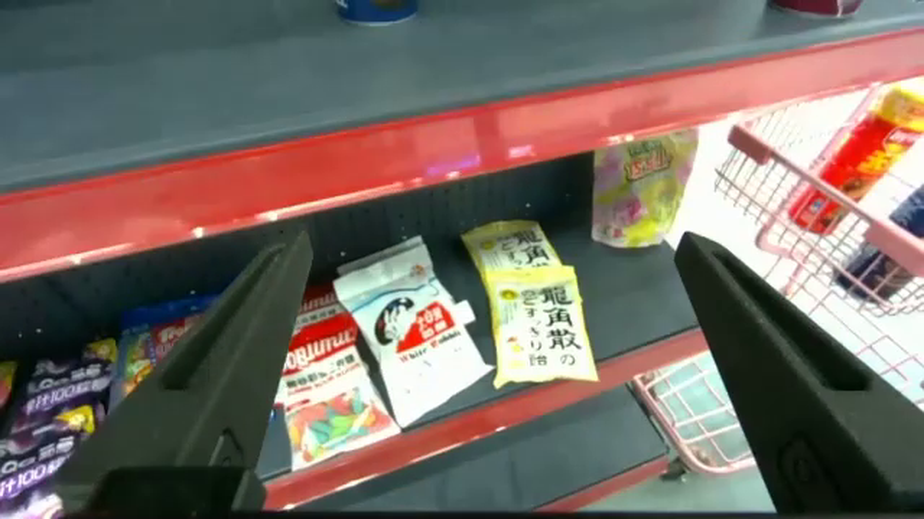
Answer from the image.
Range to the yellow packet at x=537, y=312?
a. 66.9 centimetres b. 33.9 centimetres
a

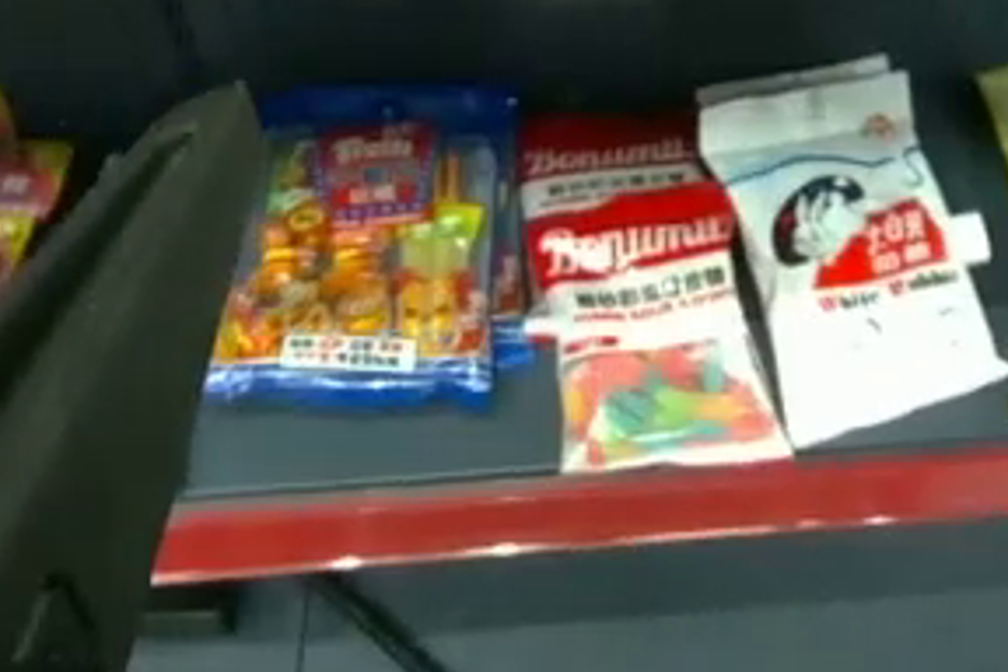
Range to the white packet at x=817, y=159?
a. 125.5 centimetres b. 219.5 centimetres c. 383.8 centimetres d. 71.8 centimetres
d

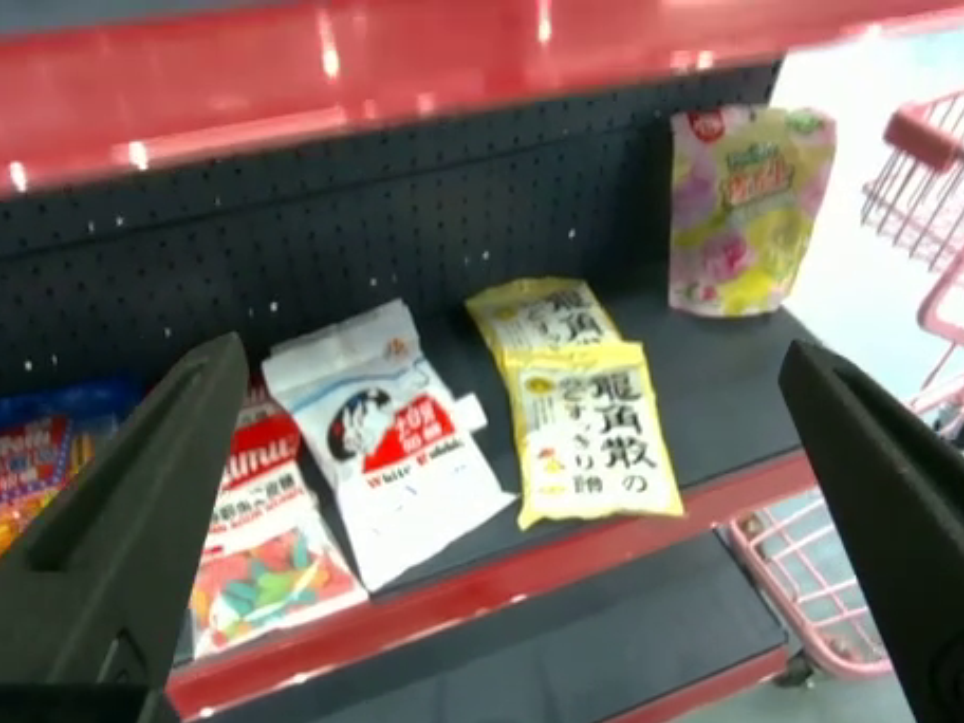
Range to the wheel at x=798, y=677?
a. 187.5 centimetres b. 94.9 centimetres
b

